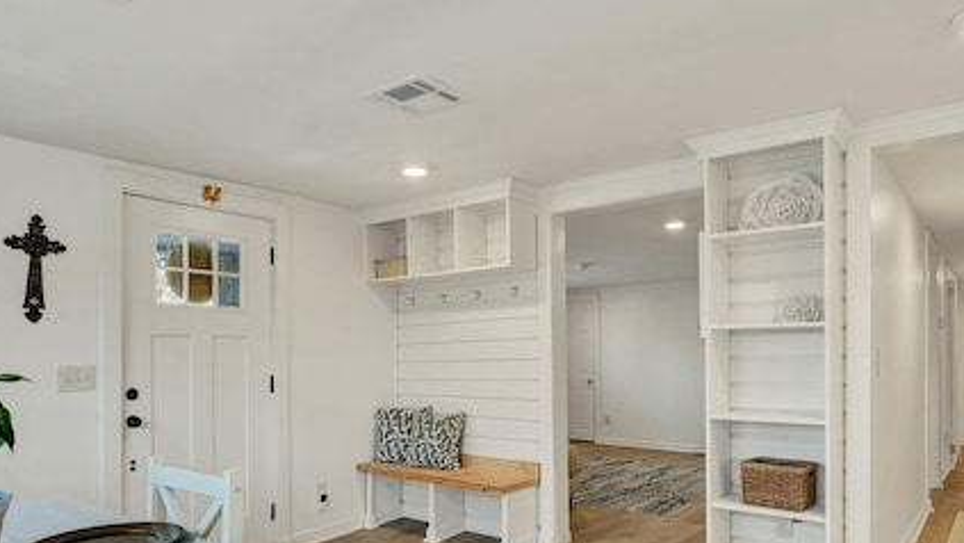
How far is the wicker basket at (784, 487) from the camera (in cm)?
326.8
